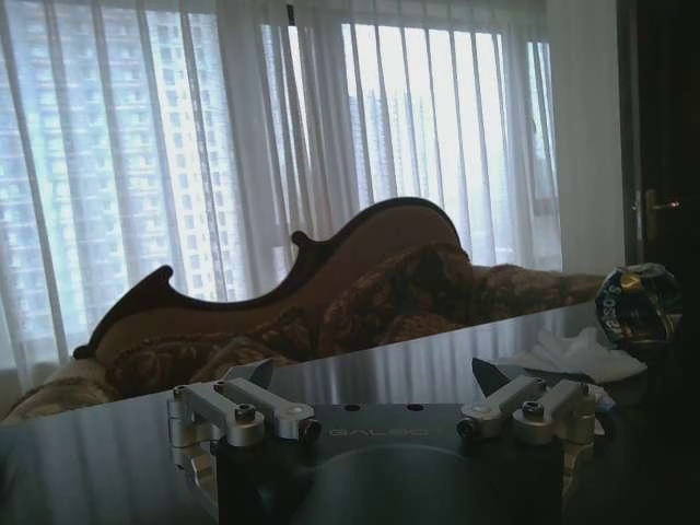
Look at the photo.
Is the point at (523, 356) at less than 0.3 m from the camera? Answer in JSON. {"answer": false}
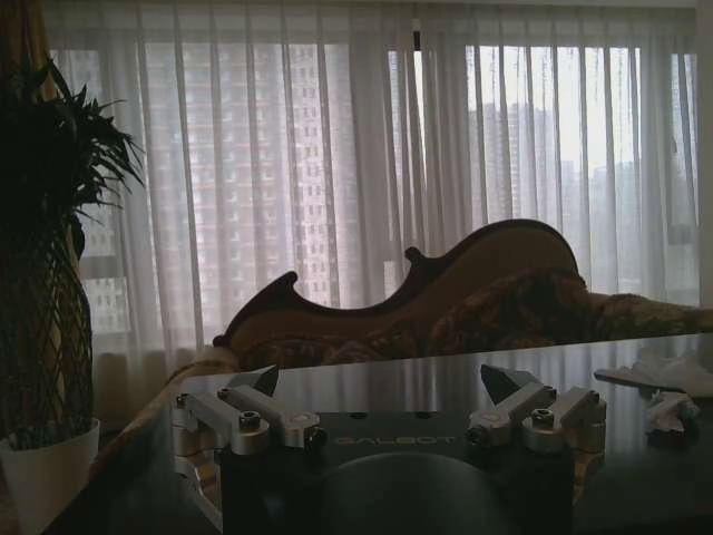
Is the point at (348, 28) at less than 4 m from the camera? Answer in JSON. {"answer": true}
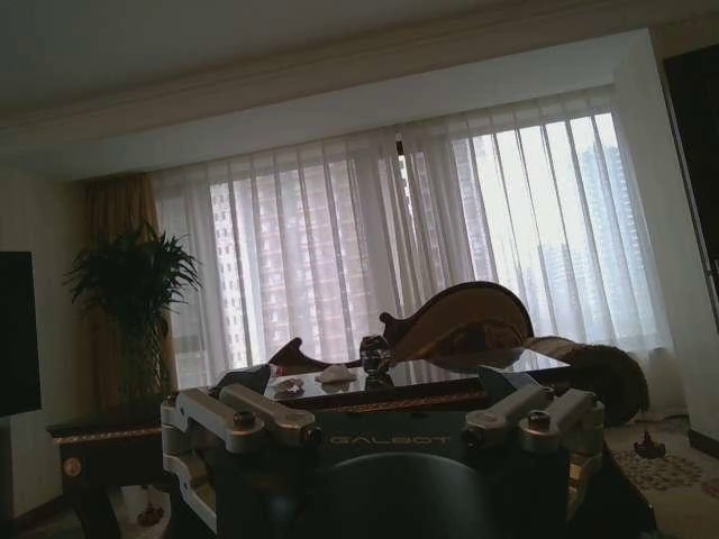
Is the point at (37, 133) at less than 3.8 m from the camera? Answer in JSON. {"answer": true}
